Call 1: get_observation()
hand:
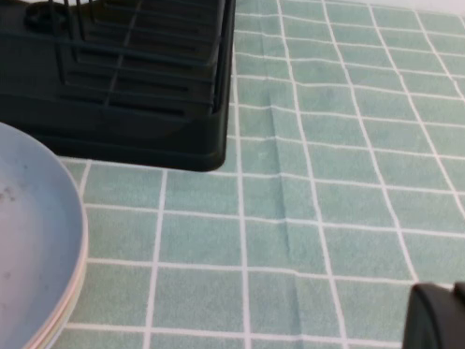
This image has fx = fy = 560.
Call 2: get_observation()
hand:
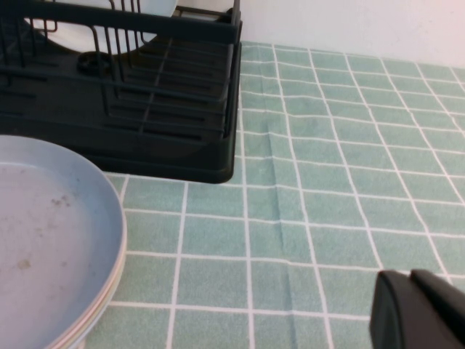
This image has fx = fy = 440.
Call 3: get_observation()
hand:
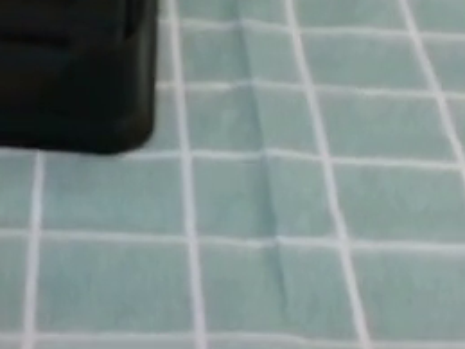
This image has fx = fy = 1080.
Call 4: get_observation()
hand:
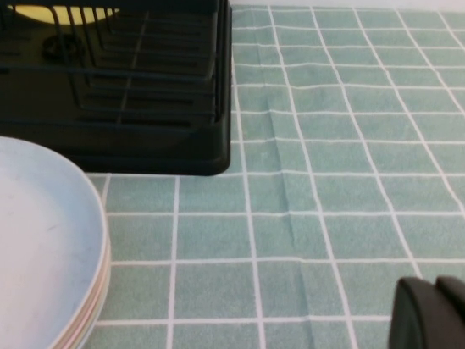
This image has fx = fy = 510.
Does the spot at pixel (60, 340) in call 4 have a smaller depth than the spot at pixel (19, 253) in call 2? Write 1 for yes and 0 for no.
1

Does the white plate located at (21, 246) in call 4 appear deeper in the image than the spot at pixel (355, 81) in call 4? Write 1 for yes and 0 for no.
0

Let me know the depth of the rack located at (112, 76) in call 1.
approx. 420 millimeters

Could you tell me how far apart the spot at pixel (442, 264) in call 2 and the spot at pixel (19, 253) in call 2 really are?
approx. 299 millimeters

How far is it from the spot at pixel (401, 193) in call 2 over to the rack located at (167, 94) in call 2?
approx. 242 millimeters

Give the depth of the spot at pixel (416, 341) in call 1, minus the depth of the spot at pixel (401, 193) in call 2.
-286 millimeters

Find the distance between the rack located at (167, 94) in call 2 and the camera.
approx. 441 millimeters

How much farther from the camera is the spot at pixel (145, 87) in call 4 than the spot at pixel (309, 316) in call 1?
135 millimeters

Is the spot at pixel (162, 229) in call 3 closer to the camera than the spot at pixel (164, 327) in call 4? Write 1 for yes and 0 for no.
0

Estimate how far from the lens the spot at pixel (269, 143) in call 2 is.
approx. 428 millimeters

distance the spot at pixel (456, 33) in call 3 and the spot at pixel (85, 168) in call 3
approx. 179 millimeters

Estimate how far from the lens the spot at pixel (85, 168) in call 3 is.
approx. 359 millimeters

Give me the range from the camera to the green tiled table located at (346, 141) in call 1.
approx. 422 millimeters

